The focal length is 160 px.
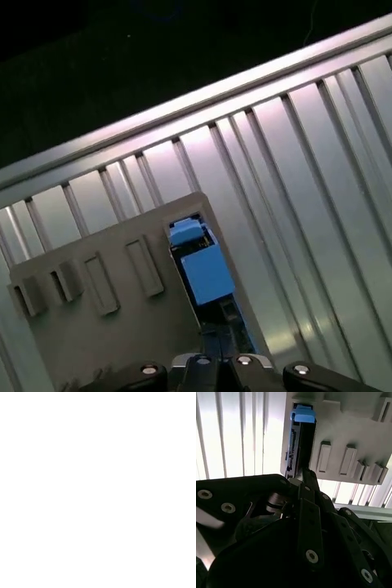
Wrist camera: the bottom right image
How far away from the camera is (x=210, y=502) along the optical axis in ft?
0.238

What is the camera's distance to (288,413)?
272 mm

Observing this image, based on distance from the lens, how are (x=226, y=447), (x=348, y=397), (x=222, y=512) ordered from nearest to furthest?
(x=222, y=512)
(x=348, y=397)
(x=226, y=447)

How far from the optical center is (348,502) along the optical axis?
37.0cm

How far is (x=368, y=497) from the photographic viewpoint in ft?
1.182

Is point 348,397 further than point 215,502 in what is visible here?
Yes

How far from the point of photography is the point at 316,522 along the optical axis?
8.7 centimetres

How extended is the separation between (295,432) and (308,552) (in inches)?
4.34

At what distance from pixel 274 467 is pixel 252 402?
0.399ft

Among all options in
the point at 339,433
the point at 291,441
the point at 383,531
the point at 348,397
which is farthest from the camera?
the point at 383,531

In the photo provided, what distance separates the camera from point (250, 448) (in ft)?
1.020

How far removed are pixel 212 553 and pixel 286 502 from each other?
0.055m

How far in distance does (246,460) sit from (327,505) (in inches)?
9.78

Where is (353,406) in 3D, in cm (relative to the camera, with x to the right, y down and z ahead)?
(9.9, -13.7, 26.3)

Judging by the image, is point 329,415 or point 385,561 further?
point 329,415

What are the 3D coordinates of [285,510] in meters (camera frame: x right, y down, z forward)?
(-0.006, 0.014, 0.109)

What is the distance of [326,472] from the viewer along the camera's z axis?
0.323 metres

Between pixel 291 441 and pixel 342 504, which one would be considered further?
pixel 342 504

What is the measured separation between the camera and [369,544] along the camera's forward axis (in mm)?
101

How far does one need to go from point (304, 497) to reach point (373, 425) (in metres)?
0.243

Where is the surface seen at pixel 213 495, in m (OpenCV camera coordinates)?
(-0.038, 0.003, 0.076)

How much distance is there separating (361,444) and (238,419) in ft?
0.739

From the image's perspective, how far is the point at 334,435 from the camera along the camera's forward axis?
0.287 m
